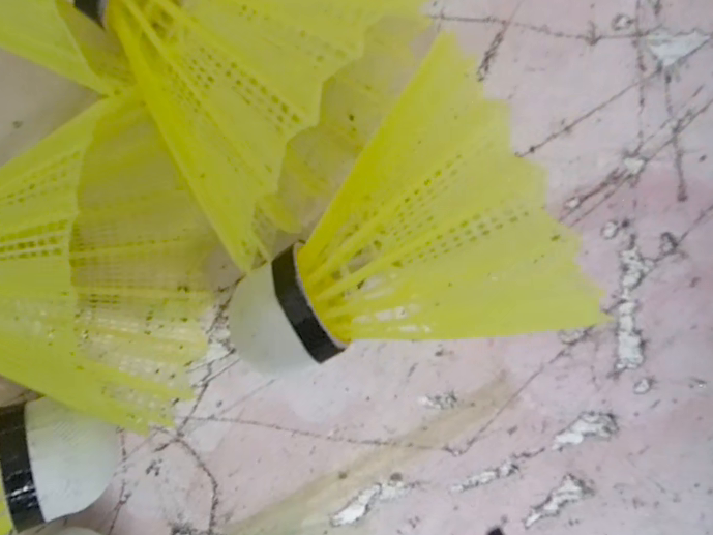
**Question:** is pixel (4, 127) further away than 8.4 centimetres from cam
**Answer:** Yes.

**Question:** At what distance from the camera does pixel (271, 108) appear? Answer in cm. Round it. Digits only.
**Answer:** 14

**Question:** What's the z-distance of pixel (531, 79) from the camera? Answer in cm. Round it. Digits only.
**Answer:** 18

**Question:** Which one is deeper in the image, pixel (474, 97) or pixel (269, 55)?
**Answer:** pixel (474, 97)

